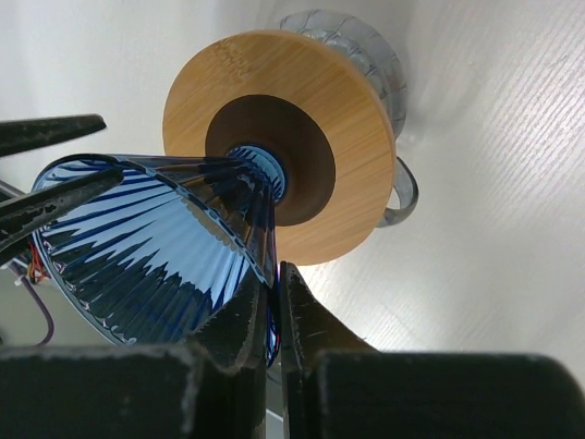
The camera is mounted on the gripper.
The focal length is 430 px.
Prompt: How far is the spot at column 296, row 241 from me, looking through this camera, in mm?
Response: It's roughly 223 mm from the lens.

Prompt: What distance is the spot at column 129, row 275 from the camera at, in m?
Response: The spot at column 129, row 275 sits about 0.175 m away.

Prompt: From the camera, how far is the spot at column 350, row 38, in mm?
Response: 256 mm.

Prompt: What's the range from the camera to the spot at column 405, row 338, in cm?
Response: Its depth is about 37.4 cm.

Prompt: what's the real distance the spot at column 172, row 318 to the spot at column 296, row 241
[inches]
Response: It comes to 3.0 in.

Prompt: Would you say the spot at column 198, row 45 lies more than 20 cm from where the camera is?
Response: yes

